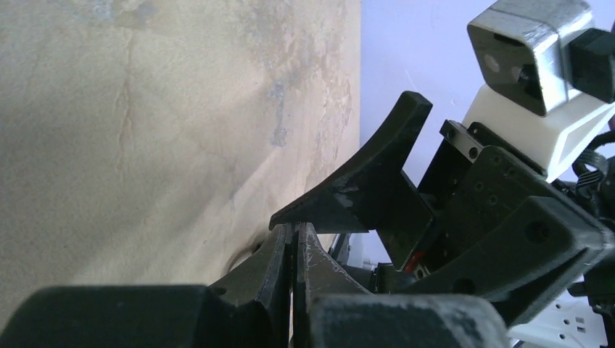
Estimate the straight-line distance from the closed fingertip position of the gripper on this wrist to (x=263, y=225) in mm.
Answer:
123

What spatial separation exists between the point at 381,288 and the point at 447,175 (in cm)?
31.2

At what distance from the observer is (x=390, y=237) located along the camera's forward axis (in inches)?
8.17

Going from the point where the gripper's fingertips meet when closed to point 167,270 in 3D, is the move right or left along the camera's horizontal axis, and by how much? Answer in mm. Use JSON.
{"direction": "left", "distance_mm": 69}

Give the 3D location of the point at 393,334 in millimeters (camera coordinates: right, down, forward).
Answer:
(8, 15, 30)

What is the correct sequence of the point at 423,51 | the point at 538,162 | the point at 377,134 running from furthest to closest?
the point at 423,51, the point at 377,134, the point at 538,162

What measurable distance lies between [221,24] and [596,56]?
176mm

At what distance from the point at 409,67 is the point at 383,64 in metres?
0.049

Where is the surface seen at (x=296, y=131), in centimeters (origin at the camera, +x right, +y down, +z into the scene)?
(-1.5, -4.6, 31.4)

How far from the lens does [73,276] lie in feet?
0.384

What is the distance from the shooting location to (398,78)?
1.954 feet

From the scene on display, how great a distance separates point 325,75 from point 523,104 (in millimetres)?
269

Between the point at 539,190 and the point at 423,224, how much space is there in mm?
68

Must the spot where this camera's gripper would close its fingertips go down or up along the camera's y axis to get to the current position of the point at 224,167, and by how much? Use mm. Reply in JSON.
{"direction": "up", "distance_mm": 31}

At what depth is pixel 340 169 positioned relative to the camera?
0.649 ft

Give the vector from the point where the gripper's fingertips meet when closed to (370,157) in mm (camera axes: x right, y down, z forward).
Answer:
(43, -37, 41)

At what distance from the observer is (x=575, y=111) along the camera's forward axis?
4.91 inches

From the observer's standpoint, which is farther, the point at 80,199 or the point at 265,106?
the point at 265,106

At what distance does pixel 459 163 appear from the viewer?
0.177m

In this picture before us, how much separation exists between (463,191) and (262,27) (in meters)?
0.177

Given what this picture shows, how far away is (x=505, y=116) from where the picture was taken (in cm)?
14.9

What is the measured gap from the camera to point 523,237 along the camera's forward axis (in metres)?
0.107

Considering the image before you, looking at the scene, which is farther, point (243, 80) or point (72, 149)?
point (243, 80)

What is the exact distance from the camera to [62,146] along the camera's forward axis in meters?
0.108

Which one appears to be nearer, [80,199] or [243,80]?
[80,199]

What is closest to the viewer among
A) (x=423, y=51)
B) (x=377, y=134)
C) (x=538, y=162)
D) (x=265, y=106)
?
(x=538, y=162)

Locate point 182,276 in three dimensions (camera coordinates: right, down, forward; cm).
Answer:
(-7.3, 5.6, 17.5)
